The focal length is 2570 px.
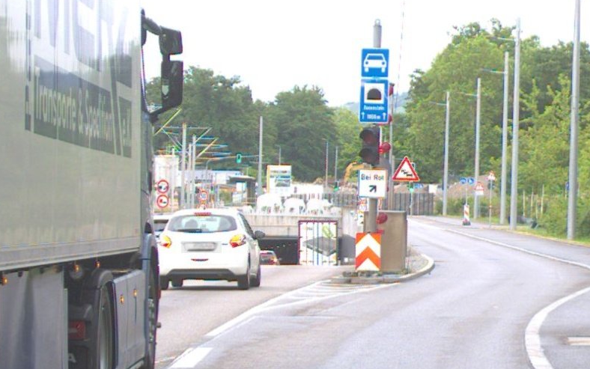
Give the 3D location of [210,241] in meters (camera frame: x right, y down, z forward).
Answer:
(-1.48, 0.99, 45.13)

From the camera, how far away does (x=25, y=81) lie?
41.7 feet

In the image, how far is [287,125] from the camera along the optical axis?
52.3 m

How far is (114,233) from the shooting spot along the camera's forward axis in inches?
656

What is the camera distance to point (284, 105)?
52.4 metres

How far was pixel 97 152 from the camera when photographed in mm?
15658

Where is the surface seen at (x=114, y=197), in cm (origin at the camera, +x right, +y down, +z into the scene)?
(-117, 9, 1665)

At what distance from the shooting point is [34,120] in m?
13.0

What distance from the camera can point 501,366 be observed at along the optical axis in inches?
922

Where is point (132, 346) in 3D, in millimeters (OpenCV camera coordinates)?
(-1145, 1137, 18115)

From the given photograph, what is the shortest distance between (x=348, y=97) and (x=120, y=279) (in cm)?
3484

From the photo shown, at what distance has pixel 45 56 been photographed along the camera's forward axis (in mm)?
13254

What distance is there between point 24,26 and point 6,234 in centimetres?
115

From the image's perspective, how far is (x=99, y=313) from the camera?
55.0 feet
